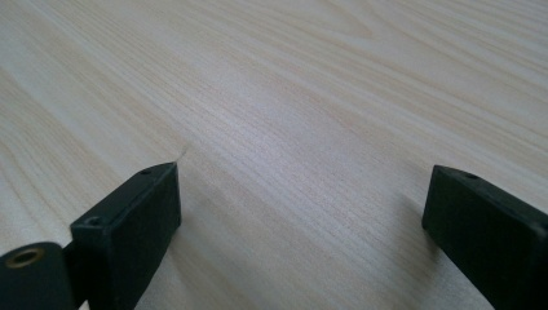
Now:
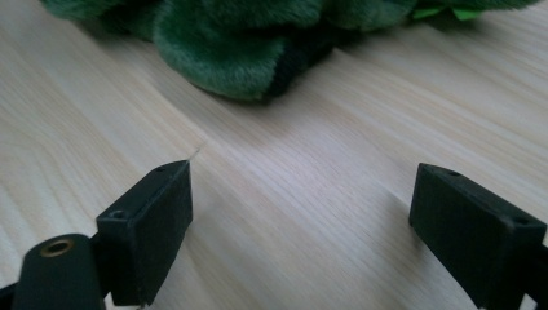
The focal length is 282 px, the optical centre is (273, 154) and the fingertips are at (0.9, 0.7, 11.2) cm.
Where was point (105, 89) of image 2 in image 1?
[66, 81]
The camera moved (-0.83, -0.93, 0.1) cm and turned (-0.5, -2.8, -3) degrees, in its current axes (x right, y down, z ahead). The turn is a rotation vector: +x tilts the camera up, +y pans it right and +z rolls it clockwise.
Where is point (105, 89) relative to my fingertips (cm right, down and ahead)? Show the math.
In image 1: (66, 81)
Lens distortion: small
Without the rotation = (66, 81) rotated by (0.5, 2.8, 3) degrees = (90, 71)
Shift in y = 71 − 89 = -18 px
Pixels from centre = 71 − 154 = -83 px
Depth = (focal length × move down − pixels from centre × move ahead) / shift = (282 × (-0.93) − (-83) × 0.1) / (-18) = (-262.26 − (-8.3)) / (-18) = -253.96 / (-18) = 14.1 cm
Right of the camera = (x − centre x) × depth / focal length = (105 − 273) × 14.1 / 282 = -8.4 cm
Down from the camera = (y − centre y) × depth / focal length = (89 − 154) × 14.1 / 282 = -3.2 cm
From the fingertips = (right, down, depth) − fingertips = (-8.4, -3.2, 14.1) − (0.9, 0.7, 11.2) = (-9.3, -3.9, 2.9) cm
If I closed now, would that point be between the fingertips? no
